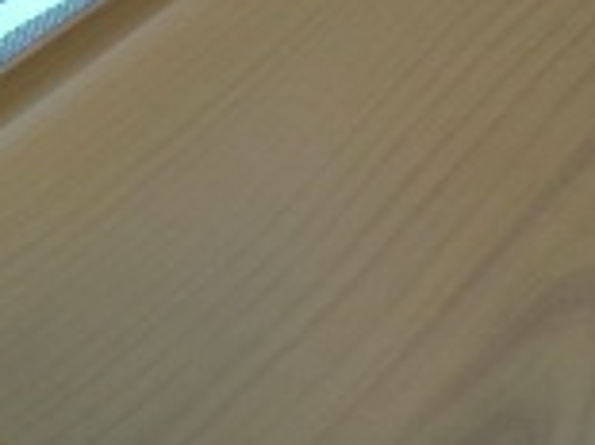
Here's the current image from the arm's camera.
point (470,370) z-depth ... 17.0 cm
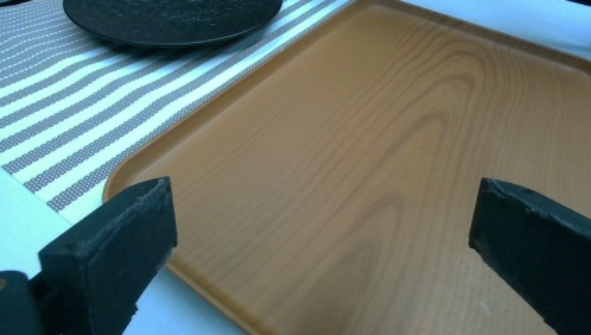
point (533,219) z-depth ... 6.9 cm
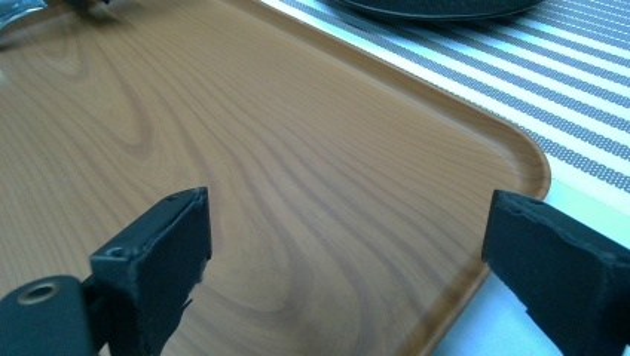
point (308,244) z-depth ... 14.0 cm
